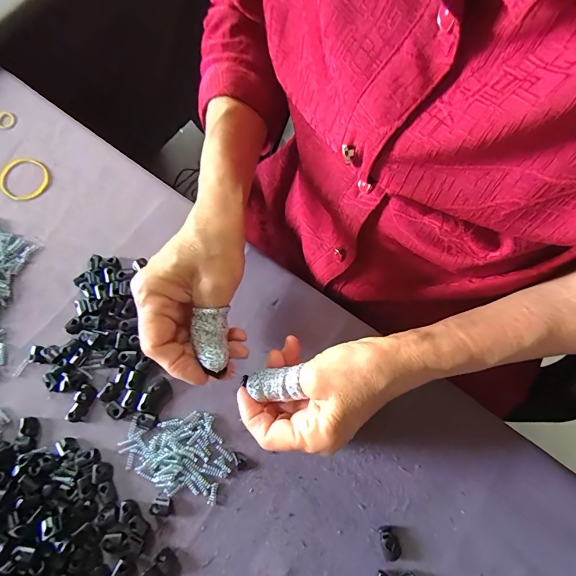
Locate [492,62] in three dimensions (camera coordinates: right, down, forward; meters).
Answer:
(0.092, -0.100, 0.159)

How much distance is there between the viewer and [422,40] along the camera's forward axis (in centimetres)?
16.9

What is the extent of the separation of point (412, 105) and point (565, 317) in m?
0.166

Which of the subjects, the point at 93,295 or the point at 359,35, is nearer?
the point at 359,35

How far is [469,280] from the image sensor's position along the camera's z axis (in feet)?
0.854

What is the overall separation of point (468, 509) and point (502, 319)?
0.467 feet

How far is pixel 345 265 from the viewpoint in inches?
12.00

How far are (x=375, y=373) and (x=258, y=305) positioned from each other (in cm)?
13.4

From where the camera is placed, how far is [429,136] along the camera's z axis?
0.574ft

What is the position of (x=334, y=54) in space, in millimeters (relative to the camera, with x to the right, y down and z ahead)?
(25, -123, 194)

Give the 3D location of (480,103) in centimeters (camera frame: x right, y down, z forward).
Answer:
(8.7, -8.3, 15.9)

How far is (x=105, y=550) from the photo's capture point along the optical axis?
0.258 metres

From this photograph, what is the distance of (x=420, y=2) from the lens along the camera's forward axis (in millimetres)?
165

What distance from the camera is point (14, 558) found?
0.246 m

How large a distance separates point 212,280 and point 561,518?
295mm

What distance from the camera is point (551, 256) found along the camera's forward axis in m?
0.233

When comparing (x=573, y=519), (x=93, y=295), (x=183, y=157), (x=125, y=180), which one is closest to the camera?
(x=573, y=519)

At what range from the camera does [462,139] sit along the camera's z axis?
16.4 cm

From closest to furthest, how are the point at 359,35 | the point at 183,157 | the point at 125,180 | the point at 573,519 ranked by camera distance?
the point at 359,35
the point at 573,519
the point at 125,180
the point at 183,157

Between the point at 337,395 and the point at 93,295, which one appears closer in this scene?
the point at 337,395

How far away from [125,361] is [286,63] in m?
0.256

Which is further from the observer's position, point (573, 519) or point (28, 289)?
point (28, 289)

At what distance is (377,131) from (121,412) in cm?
27.2
